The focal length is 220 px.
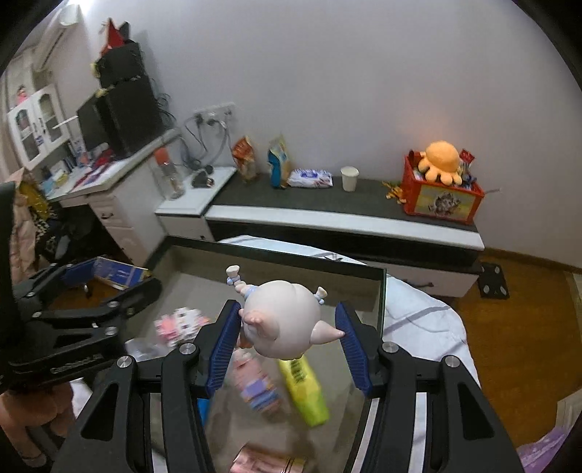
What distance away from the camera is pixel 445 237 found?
2.247ft

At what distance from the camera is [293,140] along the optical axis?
946 millimetres

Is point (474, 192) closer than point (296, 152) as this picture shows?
Yes

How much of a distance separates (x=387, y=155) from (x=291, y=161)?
0.46m

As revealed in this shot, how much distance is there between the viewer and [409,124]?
0.72 metres

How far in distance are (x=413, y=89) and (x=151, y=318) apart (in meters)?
1.05

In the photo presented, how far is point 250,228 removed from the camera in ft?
2.95

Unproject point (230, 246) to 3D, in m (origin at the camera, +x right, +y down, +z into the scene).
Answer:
(-0.064, -0.003, 0.250)

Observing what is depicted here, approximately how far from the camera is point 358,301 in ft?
0.75

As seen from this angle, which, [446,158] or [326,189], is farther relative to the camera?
[326,189]

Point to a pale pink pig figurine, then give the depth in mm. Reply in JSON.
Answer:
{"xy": [280, 328], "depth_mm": 88}

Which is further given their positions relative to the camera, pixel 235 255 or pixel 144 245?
pixel 144 245

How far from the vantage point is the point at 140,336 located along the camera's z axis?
0.23 meters

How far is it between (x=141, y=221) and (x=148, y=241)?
0.12 metres

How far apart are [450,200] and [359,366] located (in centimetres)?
88.1

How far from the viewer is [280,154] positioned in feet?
3.00

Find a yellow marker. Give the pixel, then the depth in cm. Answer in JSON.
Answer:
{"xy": [304, 389], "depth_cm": 16.7}

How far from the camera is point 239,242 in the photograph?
34.0 centimetres

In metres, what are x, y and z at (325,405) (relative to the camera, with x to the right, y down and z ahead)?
(0.033, 0.134, 0.157)

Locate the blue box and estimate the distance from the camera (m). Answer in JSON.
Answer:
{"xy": [120, 272], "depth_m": 0.143}
